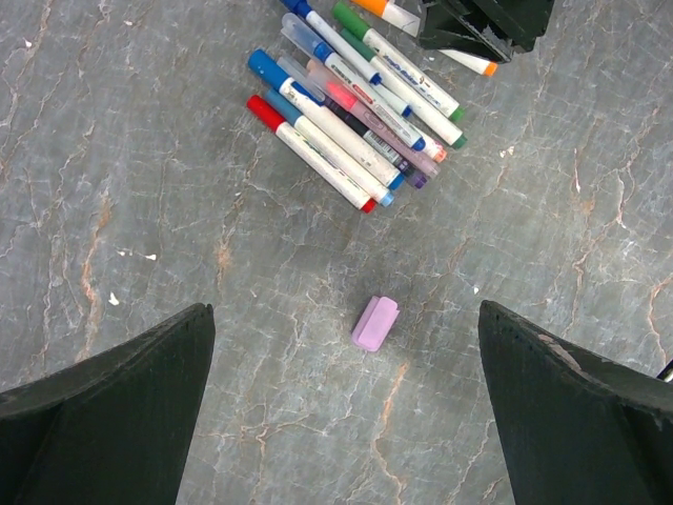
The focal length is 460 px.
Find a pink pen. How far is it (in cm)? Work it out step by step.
Pixel: (322, 78)
Opposite edges: (307, 65), (436, 175)
Size in the image = √((436 − 307)² + (175 − 65)²) = 170 px
True size ≈ 12.3 cm
Distance from the camera = focal length × true size ÷ size in the image = 460 × 12.3 ÷ 170 = 33.3 cm
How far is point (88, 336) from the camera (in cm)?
36.6
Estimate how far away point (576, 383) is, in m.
0.083
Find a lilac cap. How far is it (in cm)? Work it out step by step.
Pixel: (381, 312)
Opposite edges: (362, 347), (389, 299)
Size in the image = √((389 − 362)² + (347 − 299)²) = 55 px
True size ≈ 4.2 cm
Distance from the camera = focal length × true size ÷ size in the image = 460 × 4.2 ÷ 55 = 35.1 cm
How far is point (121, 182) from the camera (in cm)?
35.3
